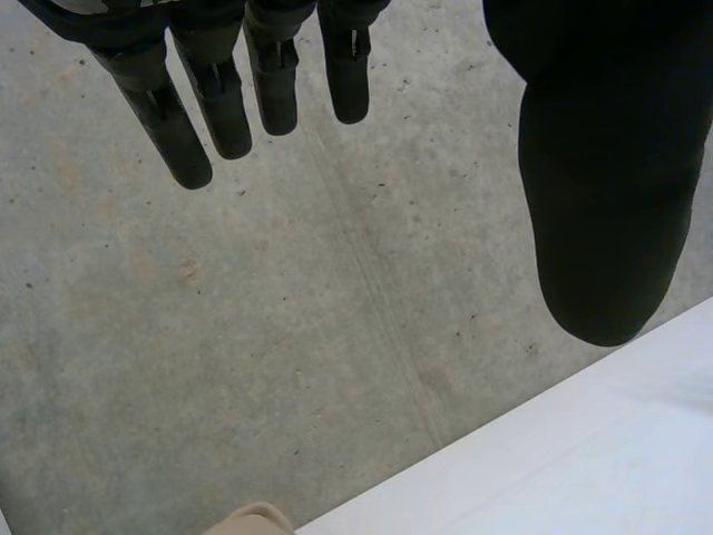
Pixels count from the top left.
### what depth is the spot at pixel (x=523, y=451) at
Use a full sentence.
The spot at pixel (x=523, y=451) is at a depth of 584 mm.

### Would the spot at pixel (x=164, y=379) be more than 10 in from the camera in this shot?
yep

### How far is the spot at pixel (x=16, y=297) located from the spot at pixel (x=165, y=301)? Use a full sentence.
The direct distance between the spot at pixel (x=16, y=297) and the spot at pixel (x=165, y=301) works out to 189 mm.

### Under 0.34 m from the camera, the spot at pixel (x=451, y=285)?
nope

